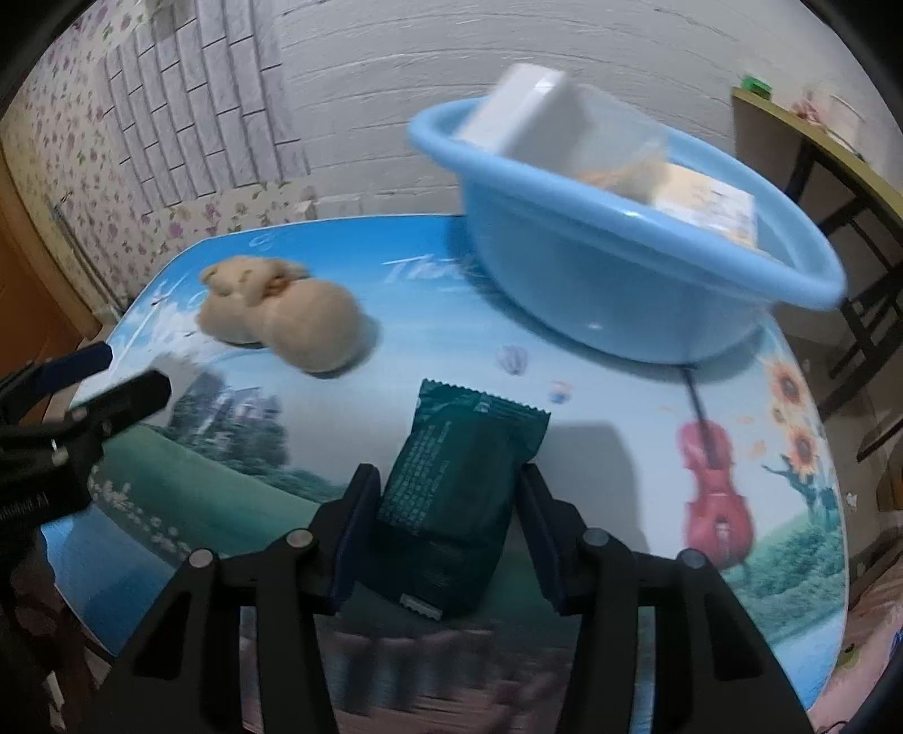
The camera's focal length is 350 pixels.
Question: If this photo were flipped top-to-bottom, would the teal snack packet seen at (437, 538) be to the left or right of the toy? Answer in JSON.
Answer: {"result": "right"}

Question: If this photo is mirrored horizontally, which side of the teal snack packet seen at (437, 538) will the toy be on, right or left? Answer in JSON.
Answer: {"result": "right"}

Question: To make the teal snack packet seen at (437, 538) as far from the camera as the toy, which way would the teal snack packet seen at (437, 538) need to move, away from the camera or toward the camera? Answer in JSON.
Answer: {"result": "away from the camera"}

